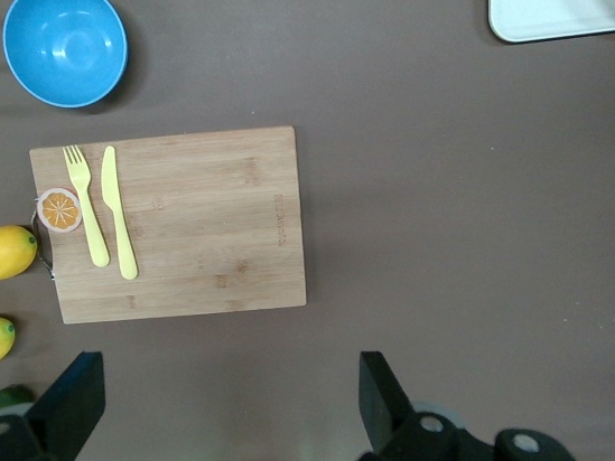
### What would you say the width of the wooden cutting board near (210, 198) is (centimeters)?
32.4 centimeters.

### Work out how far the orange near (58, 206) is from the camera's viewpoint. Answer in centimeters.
54.9 centimeters.

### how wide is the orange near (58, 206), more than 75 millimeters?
No.

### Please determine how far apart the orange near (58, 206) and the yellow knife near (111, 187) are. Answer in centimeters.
7.3 centimeters.

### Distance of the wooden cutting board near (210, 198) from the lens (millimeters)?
549 millimeters.

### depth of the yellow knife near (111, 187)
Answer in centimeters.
54.4 centimeters.

